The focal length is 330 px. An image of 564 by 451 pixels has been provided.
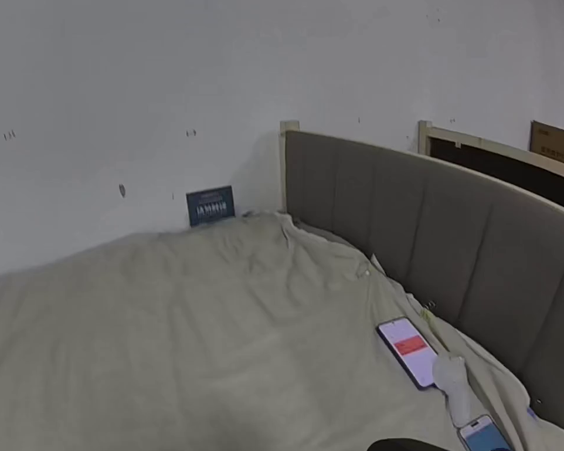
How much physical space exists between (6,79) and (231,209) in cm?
94.0

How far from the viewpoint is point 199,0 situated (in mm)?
987

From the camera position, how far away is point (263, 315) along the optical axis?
668 millimetres

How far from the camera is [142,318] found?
25.56 inches

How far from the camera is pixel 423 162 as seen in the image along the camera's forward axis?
0.669 metres

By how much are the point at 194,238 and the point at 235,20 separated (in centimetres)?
79.6

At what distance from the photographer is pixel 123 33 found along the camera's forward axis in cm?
90.5

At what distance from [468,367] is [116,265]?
906mm

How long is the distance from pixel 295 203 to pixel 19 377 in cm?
98.1

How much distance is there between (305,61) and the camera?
4.075ft

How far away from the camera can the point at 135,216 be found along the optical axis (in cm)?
110.3

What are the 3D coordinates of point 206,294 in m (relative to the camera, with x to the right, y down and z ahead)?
(-0.173, 0.158, 0.743)

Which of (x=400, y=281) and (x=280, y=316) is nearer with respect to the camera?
(x=280, y=316)

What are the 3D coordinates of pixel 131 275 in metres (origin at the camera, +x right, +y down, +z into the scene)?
(-0.403, 0.131, 0.822)

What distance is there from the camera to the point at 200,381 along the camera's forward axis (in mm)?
499

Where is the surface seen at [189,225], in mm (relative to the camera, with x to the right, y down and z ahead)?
(-344, -4, 1215)

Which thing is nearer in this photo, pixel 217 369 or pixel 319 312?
pixel 217 369

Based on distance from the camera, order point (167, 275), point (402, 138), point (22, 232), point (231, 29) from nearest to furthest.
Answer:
point (167, 275) → point (22, 232) → point (231, 29) → point (402, 138)

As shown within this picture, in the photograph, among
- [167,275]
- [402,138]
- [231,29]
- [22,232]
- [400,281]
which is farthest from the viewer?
[402,138]

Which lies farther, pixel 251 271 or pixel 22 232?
pixel 22 232

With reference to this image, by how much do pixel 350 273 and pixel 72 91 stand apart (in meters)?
0.986

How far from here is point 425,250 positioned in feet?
2.198

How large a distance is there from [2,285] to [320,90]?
1.374m
